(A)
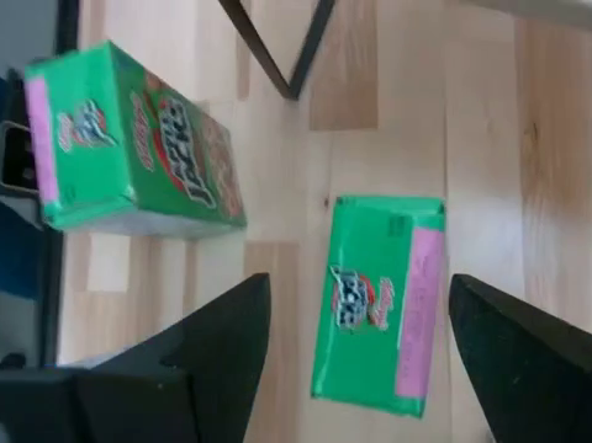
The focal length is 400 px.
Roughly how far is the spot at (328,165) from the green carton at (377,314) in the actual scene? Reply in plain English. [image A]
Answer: They're about 15.5 cm apart.
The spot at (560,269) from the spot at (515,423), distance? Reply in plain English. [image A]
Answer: Straight line: 19.0 cm.
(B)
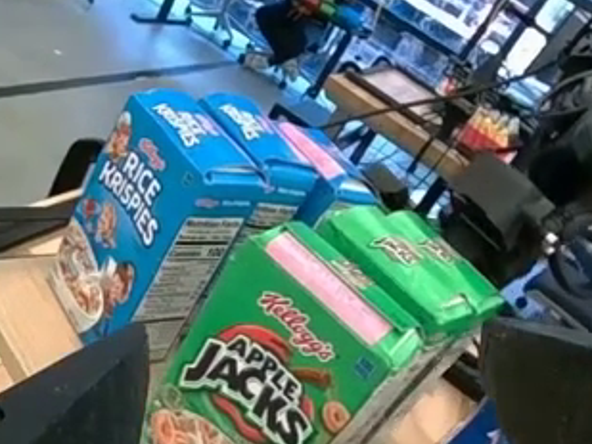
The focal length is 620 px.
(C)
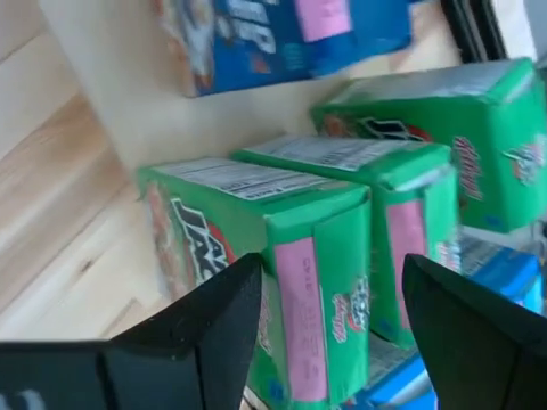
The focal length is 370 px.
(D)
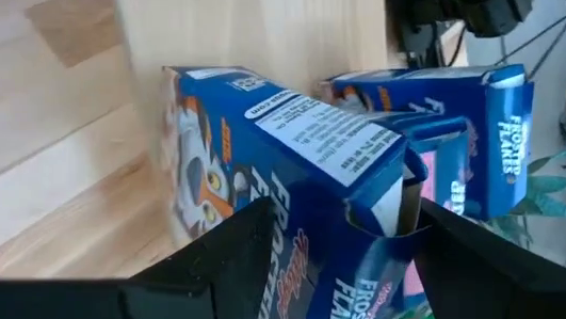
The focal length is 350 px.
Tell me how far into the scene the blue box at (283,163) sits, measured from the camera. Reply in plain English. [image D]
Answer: Somewhere near 9.7 cm.
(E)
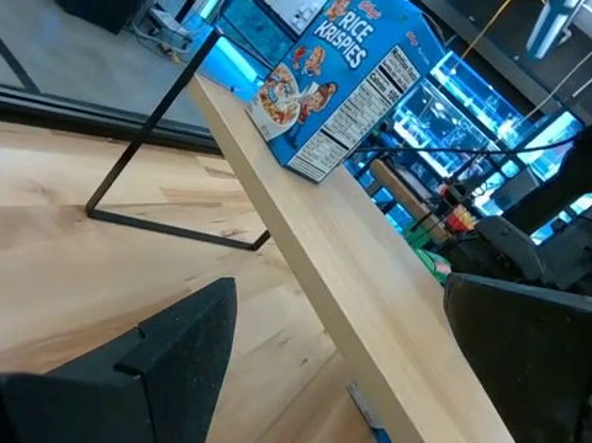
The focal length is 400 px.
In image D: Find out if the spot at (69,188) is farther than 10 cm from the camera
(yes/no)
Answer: yes
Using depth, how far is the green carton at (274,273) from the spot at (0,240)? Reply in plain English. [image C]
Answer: They're about 28.5 cm apart.
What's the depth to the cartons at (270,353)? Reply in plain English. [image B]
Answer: It's about 24.3 cm away.
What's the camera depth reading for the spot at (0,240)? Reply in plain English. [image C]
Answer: I'd estimate 29.8 cm.
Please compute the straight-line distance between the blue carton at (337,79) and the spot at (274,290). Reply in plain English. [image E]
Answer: The distance is about 25.8 cm.
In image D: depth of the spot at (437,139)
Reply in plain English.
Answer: 12.6 cm from the camera.
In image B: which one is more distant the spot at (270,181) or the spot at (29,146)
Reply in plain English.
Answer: The more distant is the spot at (29,146).
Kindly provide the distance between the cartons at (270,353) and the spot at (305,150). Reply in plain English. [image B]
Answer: Approximately 12.9 cm.
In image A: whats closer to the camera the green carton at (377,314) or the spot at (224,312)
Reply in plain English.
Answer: Looks like the spot at (224,312).
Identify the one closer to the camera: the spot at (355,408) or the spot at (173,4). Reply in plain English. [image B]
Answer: I'd say the spot at (355,408).
